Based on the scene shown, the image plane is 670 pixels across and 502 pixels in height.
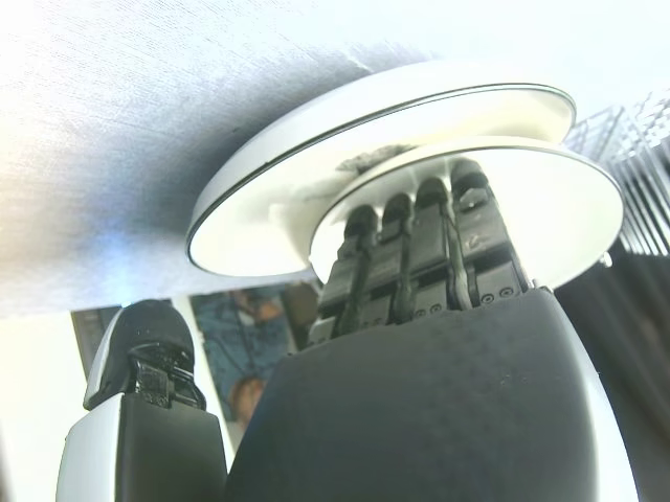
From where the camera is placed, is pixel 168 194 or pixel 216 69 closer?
pixel 216 69

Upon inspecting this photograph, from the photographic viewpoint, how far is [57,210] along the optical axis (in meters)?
0.129

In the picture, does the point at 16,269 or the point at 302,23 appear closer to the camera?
the point at 302,23

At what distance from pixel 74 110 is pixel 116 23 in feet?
0.100

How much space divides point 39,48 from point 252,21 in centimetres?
4.9

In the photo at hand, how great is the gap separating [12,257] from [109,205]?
0.053m

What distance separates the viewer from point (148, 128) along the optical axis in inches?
4.29

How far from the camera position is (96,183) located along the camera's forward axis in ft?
0.405

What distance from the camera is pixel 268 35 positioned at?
0.095 metres

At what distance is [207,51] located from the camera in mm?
92

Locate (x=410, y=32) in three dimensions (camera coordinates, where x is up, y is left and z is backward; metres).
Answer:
(0.078, -0.018, -0.115)

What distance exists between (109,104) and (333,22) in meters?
0.067

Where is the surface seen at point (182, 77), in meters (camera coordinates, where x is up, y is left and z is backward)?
(0.053, 0.050, -0.097)

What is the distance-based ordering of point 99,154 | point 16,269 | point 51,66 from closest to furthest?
point 51,66, point 99,154, point 16,269

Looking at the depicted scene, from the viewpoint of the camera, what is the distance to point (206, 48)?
0.091m

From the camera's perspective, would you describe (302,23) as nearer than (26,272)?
Yes

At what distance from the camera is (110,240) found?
0.163 metres

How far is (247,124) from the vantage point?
126 millimetres

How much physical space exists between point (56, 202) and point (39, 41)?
0.070 metres

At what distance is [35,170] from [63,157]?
1.0 cm

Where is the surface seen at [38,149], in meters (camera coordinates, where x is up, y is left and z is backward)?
(0.034, 0.094, -0.099)

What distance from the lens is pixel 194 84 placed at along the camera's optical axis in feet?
0.329

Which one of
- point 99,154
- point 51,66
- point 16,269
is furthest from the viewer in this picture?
point 16,269
